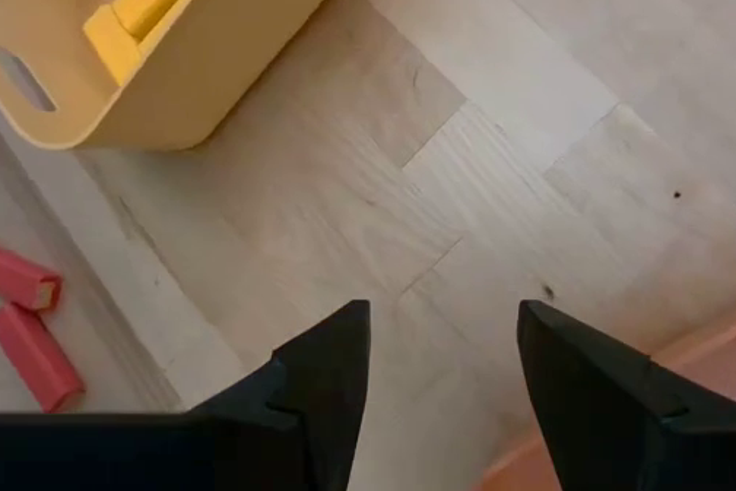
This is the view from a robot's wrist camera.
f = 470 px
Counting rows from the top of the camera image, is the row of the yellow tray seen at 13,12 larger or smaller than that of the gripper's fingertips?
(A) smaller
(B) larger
A
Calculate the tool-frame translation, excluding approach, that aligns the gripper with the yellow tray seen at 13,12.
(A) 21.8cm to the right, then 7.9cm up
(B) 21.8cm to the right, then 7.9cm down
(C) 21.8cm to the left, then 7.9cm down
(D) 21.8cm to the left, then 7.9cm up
D
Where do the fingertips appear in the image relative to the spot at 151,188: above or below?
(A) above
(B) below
B
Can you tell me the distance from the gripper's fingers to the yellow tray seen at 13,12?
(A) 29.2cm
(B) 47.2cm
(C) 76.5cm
A
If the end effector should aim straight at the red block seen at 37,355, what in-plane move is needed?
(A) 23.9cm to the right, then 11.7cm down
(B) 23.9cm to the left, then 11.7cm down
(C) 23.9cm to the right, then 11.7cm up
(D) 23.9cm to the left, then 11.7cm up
B
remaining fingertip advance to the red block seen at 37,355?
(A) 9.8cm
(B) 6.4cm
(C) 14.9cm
C
